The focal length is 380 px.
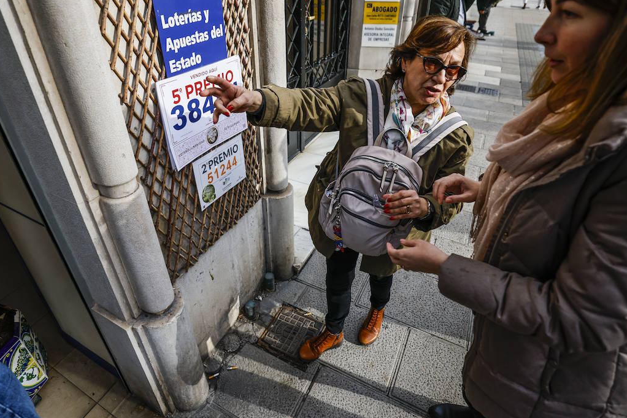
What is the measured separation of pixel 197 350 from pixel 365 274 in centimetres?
171

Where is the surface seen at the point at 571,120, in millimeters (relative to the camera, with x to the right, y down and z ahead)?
(720, -251, 1093)

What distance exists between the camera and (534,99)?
1.47 meters

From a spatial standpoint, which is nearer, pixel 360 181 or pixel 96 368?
pixel 360 181

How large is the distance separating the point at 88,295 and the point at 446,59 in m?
2.22

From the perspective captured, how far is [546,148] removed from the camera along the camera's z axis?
1.17m

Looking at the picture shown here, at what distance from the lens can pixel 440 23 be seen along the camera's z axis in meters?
1.79

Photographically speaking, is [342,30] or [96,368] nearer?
[96,368]

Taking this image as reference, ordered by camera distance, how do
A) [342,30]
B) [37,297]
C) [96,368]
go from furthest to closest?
[342,30] > [37,297] > [96,368]

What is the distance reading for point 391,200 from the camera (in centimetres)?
180

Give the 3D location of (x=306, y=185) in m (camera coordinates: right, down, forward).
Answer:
(-0.09, -0.31, 4.72)

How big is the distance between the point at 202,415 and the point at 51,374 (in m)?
1.16

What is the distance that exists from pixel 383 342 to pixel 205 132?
6.57ft

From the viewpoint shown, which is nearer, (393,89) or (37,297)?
(393,89)

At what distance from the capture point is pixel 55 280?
234 centimetres

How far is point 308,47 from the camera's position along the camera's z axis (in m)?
4.90

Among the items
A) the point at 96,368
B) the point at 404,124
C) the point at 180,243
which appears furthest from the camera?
the point at 96,368

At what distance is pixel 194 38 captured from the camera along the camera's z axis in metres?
1.89

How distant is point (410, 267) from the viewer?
145cm

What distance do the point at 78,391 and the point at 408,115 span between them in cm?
274

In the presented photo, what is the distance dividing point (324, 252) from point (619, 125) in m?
1.60

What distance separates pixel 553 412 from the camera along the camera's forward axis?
4.63 ft

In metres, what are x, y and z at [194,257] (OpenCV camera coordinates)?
(-0.74, 0.29, 2.38)
